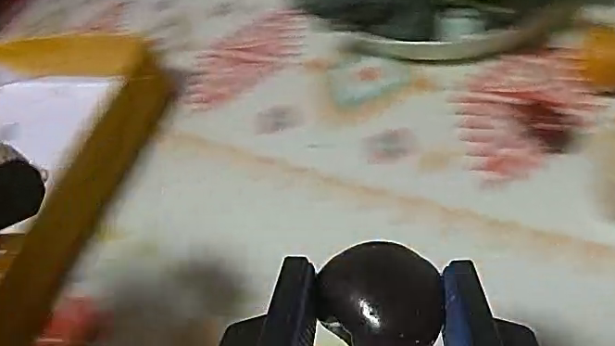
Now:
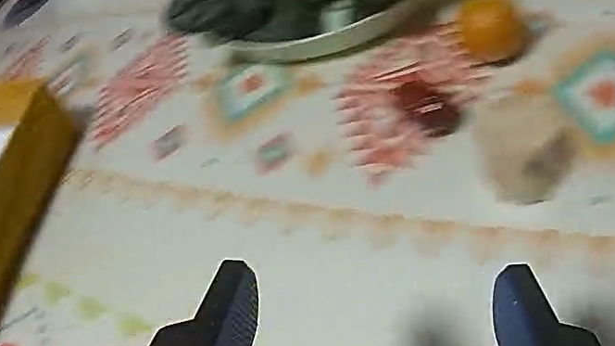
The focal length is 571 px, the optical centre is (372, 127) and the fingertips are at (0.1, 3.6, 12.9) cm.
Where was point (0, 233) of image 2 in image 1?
[84, 184]
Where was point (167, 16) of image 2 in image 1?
out of view
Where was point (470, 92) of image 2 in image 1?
[581, 117]
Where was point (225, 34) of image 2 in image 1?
[351, 23]
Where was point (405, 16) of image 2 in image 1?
[528, 36]
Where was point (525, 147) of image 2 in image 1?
out of view
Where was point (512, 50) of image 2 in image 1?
out of view
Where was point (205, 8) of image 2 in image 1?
out of view
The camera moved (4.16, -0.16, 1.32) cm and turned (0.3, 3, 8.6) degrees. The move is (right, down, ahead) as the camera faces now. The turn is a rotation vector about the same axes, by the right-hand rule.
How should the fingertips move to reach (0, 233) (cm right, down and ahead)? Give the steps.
Match in image 1: (84, 184)
Lens distortion: too large to triangulate
Depth by eye ≈ 26.5 cm
Right of the camera ≈ -20.7 cm
Down from the camera ≈ 5.9 cm
From the fingertips = (right, down, depth) - fingertips = (-20.7, 5.9, 26.5) - (0.1, 3.6, 12.9) = (-20.8, 2.3, 13.6) cm
Would the fingertips close on that exact spot? no
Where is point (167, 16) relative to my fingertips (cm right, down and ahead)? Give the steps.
Match in image 1: out of view, so can't triangulate
Depth by eye ≈ 29.0 cm
Right of the camera ≈ -11.1 cm
Down from the camera ≈ -6.0 cm
From the fingertips = (right, down, depth) - fingertips = (-11.1, -6.0, 29.0) - (0.1, 3.6, 12.9) = (-11.2, -9.6, 16.1) cm
Would the fingertips close on that exact spot? no
